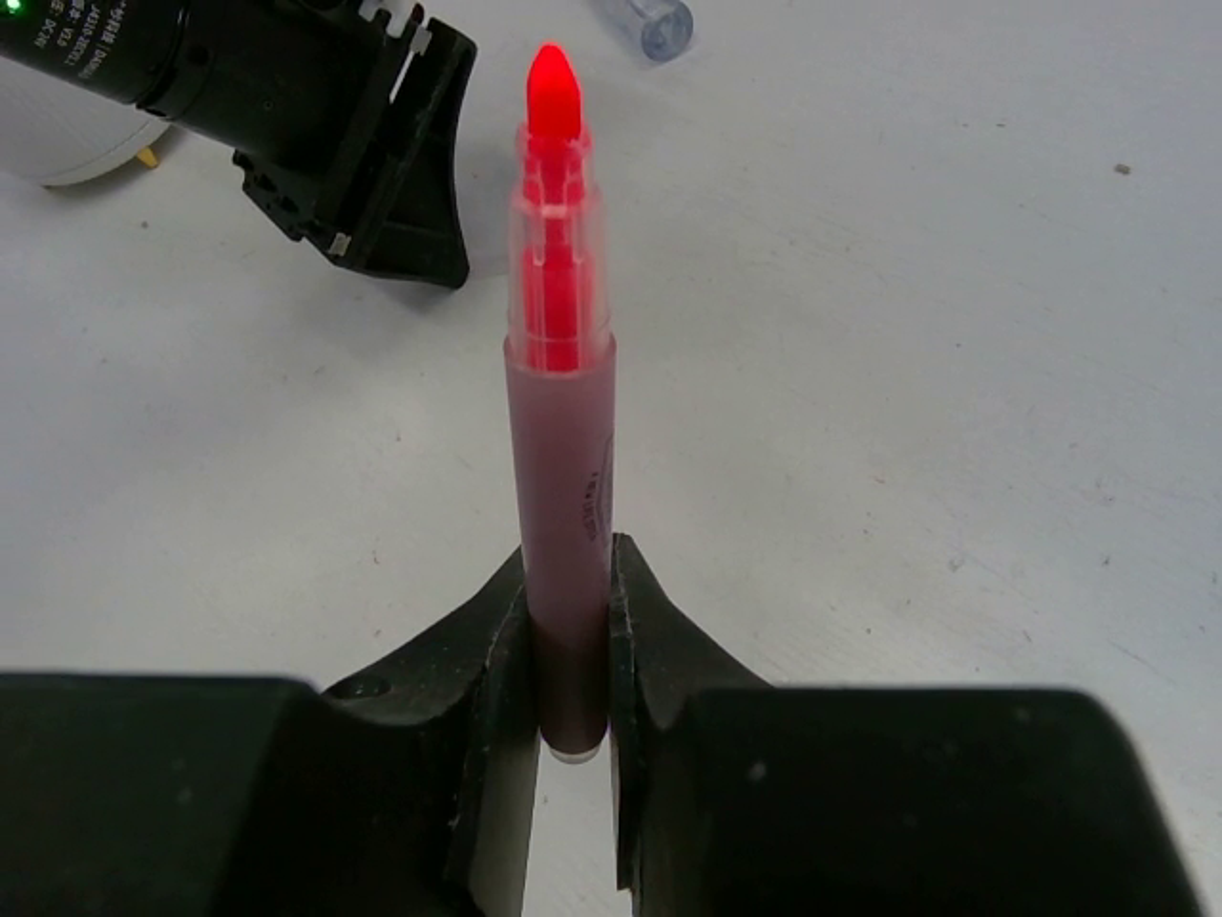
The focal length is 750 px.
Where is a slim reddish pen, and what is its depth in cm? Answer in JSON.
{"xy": [558, 344], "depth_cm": 6.9}
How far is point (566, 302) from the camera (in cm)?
6.7
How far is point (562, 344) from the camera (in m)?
0.07
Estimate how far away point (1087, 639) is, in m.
0.24
